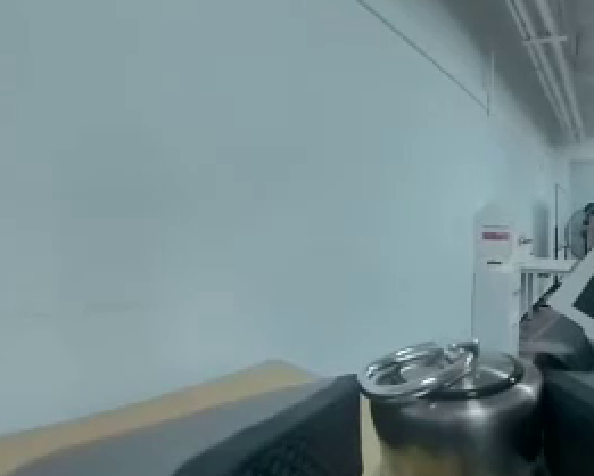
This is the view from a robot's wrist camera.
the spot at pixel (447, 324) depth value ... 79.3 inches
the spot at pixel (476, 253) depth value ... 91.0 inches
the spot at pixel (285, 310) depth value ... 47.1 inches
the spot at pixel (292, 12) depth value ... 44.3 inches
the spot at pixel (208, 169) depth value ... 39.5 inches
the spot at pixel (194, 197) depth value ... 38.7 inches
